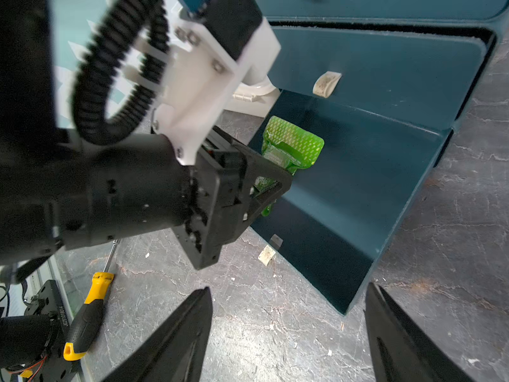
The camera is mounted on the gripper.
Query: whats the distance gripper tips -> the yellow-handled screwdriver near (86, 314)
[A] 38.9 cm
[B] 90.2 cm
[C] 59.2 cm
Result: A
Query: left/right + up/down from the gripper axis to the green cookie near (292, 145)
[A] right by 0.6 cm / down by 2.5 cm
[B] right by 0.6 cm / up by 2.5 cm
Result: B
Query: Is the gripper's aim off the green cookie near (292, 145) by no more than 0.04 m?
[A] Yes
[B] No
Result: A
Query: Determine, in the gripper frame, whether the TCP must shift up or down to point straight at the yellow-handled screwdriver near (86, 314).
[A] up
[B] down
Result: B
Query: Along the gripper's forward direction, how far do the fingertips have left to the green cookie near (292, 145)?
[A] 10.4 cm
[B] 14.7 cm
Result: B
